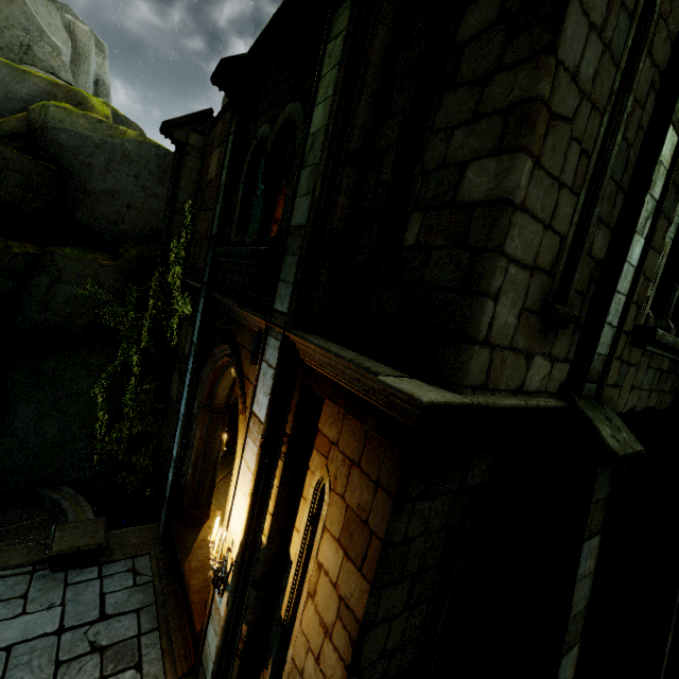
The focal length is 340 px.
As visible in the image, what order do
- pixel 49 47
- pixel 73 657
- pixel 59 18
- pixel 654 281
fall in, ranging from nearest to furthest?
pixel 654 281 → pixel 73 657 → pixel 49 47 → pixel 59 18

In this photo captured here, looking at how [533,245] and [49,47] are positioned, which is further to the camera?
[49,47]

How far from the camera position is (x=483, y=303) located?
2.26 meters

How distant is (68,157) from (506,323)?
1442 centimetres

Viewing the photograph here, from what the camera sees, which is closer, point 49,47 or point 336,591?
point 336,591

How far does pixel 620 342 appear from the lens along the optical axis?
3416 millimetres

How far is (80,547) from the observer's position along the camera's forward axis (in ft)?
21.0

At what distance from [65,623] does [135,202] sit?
37.8 feet

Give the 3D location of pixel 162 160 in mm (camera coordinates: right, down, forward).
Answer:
(-6028, -6101, 11586)

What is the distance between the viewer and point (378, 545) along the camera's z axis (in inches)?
111

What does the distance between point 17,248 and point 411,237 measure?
12.3 m

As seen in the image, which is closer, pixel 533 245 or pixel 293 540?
pixel 533 245

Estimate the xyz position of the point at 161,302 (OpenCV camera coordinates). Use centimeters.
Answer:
(-521, -107, 996)

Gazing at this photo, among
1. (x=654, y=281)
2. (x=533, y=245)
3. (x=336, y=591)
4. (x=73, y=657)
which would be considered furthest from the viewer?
(x=73, y=657)

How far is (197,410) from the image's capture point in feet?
22.6

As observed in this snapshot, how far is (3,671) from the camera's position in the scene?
4.72 metres

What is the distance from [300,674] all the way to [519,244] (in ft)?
14.9

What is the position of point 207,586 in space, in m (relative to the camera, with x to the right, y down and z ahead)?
(-2.22, 4.16, 5.72)

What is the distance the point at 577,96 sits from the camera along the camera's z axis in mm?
2320

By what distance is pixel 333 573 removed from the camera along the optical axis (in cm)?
323

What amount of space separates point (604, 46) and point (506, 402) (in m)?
2.57

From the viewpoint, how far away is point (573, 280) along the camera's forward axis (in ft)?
9.36

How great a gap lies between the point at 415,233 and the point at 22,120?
15.0 meters
